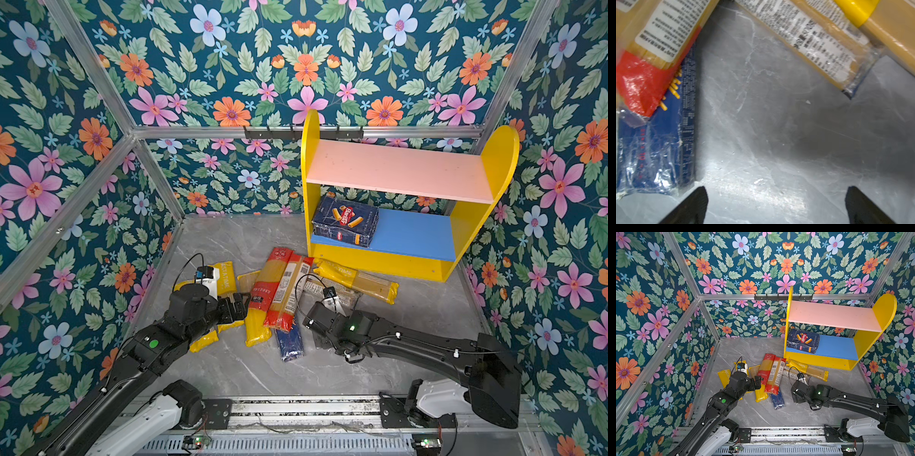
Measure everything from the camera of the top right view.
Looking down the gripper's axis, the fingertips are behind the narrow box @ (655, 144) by 6.7cm.
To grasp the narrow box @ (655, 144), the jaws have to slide left.
